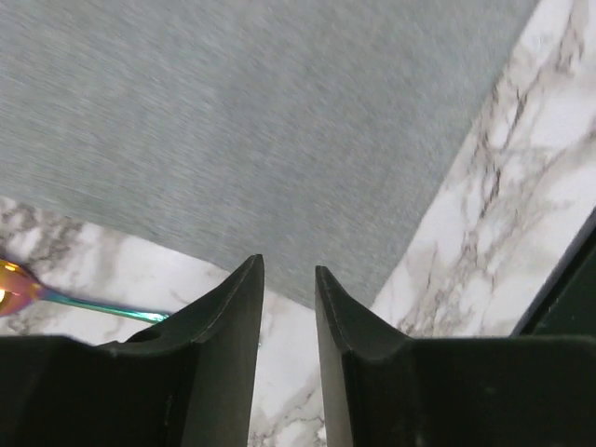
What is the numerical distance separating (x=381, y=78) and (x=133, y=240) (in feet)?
0.551

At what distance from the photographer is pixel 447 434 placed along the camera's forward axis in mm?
29

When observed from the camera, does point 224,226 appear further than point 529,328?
No

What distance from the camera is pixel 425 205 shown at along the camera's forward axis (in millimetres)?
220

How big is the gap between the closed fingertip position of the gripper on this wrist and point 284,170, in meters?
0.077

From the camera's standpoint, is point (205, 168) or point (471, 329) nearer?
point (205, 168)

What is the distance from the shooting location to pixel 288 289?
0.232 meters

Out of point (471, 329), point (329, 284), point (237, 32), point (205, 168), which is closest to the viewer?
point (329, 284)

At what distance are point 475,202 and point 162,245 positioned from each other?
191mm

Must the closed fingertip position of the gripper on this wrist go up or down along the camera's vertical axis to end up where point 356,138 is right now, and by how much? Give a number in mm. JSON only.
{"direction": "up", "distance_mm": 69}

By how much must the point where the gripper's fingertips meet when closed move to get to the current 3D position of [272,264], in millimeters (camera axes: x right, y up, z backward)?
(-11, -3, -76)

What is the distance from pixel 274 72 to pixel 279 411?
0.227m

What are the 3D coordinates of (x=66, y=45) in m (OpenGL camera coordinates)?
(-0.117, 0.091, -0.180)

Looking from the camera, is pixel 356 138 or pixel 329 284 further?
pixel 356 138

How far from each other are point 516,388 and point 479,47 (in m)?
0.210

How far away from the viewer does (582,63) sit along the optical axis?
0.199 meters

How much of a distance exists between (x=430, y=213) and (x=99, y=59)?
0.201m

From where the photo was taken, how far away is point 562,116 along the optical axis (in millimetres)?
207

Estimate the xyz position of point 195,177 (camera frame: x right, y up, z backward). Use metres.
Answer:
(-0.059, 0.028, -0.205)

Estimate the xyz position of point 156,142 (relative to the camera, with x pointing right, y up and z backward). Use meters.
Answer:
(-0.078, 0.047, -0.197)

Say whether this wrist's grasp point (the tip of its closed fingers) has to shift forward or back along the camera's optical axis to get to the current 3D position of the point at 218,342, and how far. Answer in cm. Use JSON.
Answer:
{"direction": "back", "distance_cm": 6.1}

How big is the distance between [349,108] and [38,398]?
19.0cm

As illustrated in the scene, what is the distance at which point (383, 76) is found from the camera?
19.4 centimetres

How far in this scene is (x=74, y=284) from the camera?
0.726ft

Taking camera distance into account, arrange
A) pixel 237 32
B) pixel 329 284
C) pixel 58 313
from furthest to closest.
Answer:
pixel 58 313, pixel 237 32, pixel 329 284

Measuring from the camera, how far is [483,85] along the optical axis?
19.9 centimetres

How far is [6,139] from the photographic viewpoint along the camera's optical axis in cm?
19.2
